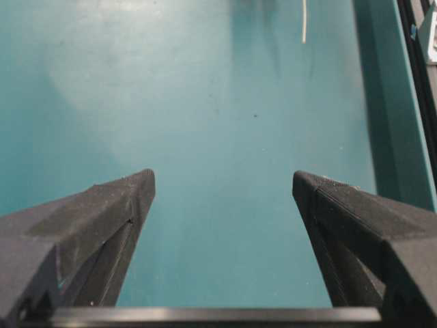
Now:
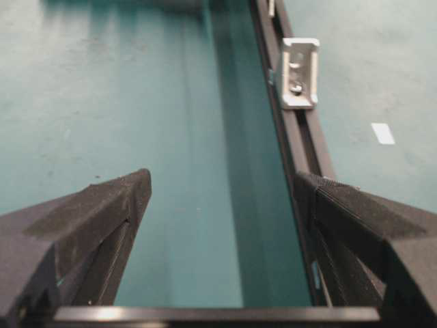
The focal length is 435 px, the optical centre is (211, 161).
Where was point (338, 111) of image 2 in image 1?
out of view
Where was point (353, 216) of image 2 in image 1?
on the gripper
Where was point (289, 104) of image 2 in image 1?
[432, 60]
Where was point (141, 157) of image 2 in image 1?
[289, 102]
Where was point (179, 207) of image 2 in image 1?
[324, 147]
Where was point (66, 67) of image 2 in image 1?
[218, 17]
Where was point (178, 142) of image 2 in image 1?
[321, 89]
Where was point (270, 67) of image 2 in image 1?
[413, 23]
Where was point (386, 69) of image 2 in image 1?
out of view
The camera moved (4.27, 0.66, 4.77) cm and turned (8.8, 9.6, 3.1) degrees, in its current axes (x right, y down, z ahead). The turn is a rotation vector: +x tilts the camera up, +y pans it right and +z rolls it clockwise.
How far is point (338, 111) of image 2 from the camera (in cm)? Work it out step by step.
In image 1: out of view, so can't triangulate
Depth ~ 29.5 cm
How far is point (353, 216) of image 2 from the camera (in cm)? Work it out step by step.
In image 1: it moves with the camera, so can't triangulate
Depth ~ 11.4 cm
